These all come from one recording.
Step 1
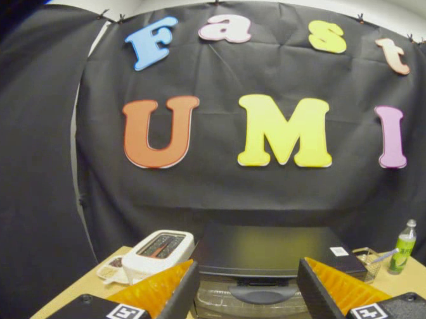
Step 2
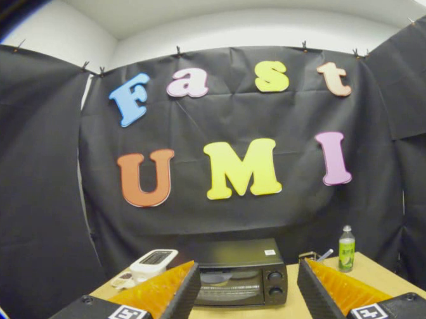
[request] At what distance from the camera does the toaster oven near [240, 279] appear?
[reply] ~44.9 cm
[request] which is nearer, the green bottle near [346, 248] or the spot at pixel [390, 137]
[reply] the green bottle near [346, 248]
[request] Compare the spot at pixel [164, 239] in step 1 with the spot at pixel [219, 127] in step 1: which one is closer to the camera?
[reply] the spot at pixel [164, 239] in step 1
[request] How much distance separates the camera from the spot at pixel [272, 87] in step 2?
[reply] ~107.6 cm
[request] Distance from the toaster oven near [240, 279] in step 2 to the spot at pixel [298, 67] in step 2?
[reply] ~127.8 cm
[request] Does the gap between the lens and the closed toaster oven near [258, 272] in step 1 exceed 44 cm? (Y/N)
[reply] N
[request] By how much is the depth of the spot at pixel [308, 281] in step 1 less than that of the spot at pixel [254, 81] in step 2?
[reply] 99.5 cm
